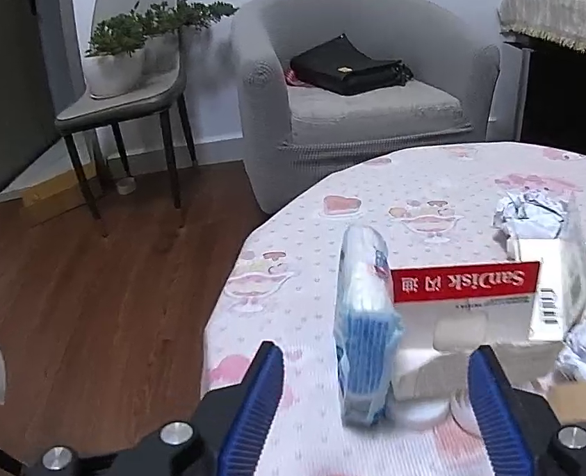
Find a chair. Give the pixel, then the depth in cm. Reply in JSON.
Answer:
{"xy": [132, 110], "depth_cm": 116.7}

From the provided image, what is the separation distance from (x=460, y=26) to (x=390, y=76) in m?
0.267

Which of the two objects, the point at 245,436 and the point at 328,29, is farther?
the point at 328,29

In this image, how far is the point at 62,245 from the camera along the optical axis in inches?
54.57

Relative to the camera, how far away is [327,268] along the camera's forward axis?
0.278 m

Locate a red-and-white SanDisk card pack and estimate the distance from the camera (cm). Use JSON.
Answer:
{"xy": [467, 298], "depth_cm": 18.2}

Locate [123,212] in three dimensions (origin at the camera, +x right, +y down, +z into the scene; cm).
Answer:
(-64.0, -9.3, 151.3)

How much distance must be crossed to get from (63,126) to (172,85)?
1.225 feet

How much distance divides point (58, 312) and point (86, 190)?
430 mm

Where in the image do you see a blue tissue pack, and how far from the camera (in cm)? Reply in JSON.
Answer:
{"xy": [365, 333], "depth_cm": 14.1}

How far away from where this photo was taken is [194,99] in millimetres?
1629

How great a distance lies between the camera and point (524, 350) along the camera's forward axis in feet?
0.510

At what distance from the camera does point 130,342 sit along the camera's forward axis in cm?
96.7

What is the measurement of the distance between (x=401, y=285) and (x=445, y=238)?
0.410ft

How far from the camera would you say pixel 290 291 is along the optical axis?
26.3 centimetres

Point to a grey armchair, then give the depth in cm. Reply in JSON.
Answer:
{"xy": [374, 116], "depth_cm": 105.1}

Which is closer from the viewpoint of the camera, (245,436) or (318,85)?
(245,436)

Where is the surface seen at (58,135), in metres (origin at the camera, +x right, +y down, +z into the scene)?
(-1.624, -0.679, 2.541)

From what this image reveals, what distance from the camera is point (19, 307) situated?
1.125 m

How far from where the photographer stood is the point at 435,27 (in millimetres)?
1140

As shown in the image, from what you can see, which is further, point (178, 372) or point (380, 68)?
point (380, 68)
